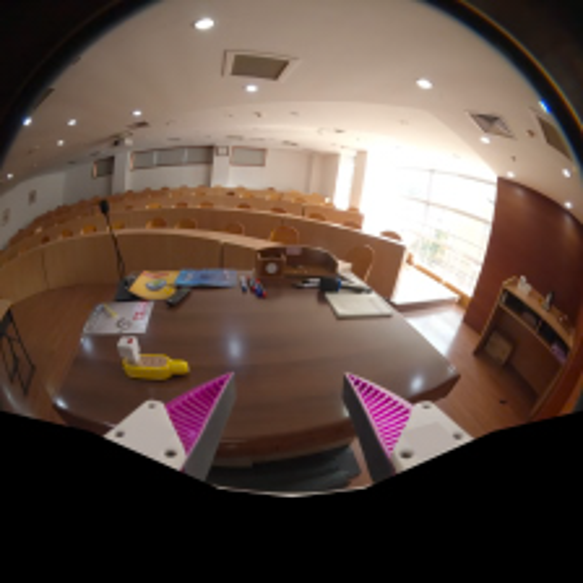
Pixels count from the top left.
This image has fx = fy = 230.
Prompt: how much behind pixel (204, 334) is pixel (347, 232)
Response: I'd say 2.36 metres.

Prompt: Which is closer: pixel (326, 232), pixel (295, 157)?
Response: I'd say pixel (326, 232).

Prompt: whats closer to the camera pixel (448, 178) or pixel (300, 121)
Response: The nearer one is pixel (300, 121).

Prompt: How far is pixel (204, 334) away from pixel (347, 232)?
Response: Straight line: 2.74 metres.

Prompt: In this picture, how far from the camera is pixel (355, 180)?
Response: It's 5.69 metres away.

